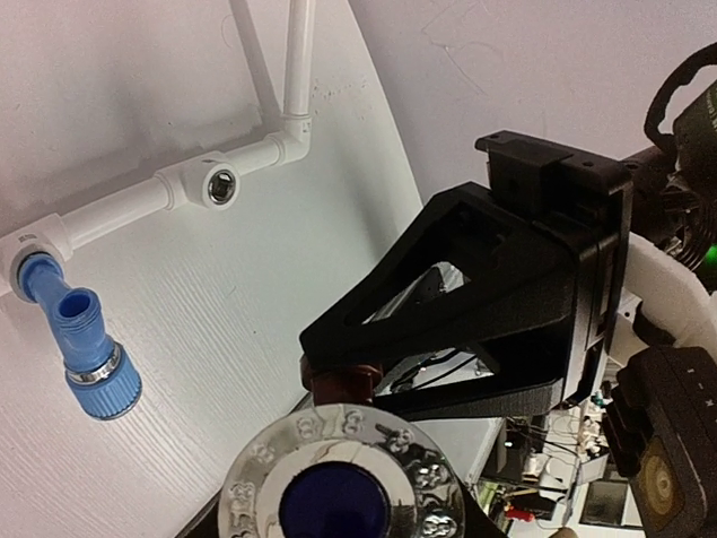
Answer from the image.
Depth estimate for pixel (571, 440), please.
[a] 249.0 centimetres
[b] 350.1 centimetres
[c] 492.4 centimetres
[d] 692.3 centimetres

a

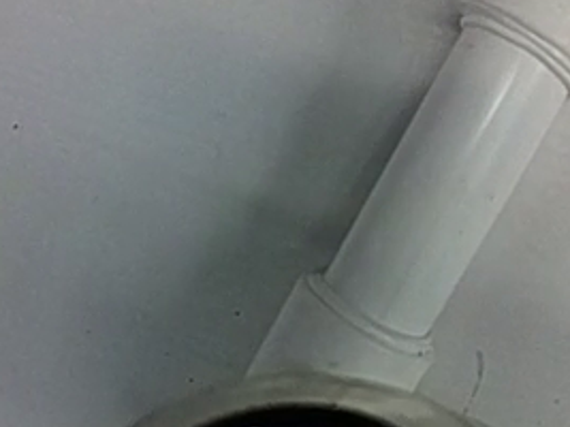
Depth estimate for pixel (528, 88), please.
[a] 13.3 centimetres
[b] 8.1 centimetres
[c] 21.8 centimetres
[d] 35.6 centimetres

a

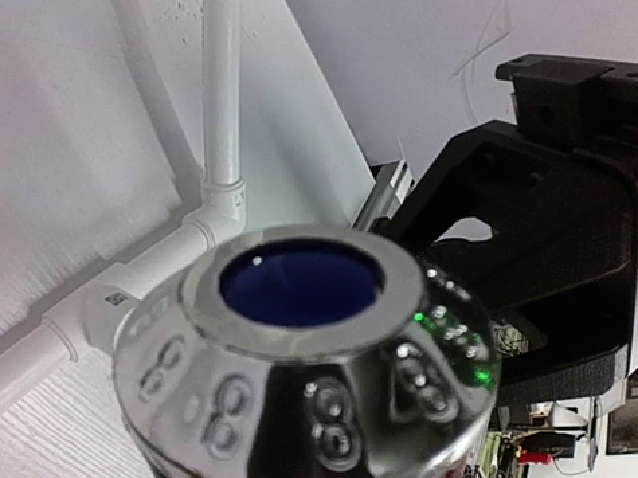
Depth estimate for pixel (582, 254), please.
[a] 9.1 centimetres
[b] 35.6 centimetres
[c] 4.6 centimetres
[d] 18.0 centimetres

a

